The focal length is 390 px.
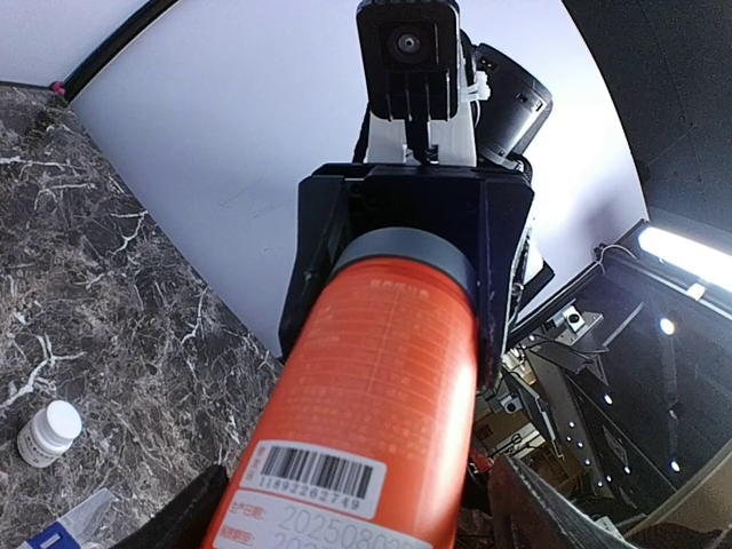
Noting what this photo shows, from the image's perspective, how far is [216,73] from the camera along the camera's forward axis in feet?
2.056

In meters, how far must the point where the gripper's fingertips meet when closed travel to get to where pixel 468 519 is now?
3.757

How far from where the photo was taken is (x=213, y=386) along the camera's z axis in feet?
1.618

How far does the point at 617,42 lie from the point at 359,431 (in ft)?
9.719

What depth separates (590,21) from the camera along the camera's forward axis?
5.995 feet

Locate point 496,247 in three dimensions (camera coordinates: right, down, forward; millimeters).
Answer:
(46, -9, 123)

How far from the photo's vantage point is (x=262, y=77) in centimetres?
64.1

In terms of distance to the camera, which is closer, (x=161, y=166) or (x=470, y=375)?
(x=470, y=375)

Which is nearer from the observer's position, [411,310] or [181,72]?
[411,310]

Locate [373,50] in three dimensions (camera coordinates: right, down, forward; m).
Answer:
(0.006, -0.083, 0.128)

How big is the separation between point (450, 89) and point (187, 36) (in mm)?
694

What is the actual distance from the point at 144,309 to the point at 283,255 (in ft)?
1.103

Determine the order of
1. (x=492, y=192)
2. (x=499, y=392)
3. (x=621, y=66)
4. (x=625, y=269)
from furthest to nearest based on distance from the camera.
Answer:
(x=621, y=66) > (x=499, y=392) > (x=625, y=269) > (x=492, y=192)

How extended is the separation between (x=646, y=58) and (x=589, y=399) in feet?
16.045

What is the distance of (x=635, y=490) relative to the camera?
396.8 centimetres

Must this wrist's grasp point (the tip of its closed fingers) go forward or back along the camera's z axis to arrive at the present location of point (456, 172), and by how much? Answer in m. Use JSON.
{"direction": "forward", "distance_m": 0.065}

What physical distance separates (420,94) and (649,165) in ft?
10.075

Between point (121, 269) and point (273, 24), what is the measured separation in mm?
505

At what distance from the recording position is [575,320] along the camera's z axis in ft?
2.801

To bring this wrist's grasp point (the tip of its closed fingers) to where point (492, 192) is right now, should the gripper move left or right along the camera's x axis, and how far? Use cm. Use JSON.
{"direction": "right", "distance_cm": 4.8}

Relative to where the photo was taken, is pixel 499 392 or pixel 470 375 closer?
pixel 470 375

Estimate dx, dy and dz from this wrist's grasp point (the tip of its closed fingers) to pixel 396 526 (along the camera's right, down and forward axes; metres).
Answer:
(0.004, -0.011, -0.034)

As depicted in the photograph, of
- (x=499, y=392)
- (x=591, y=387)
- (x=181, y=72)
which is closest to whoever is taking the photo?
(x=181, y=72)

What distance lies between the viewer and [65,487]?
210 millimetres

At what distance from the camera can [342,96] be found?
2.208 feet

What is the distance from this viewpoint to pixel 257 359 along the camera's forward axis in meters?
0.666

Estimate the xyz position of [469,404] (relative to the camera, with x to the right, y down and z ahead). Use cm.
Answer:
(2.8, 3.2, 9.2)
